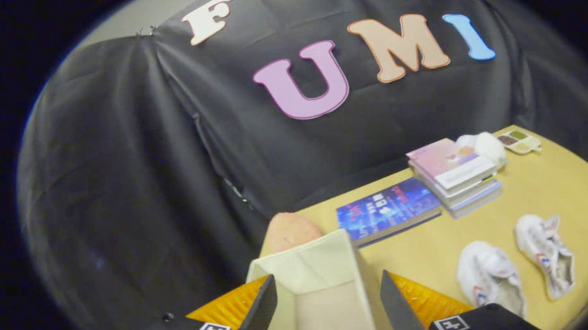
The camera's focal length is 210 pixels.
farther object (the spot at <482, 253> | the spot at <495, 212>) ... the spot at <495, 212>
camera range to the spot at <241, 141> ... 80.7 cm
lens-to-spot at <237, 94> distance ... 75.2 cm
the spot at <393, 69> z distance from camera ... 63.8 cm
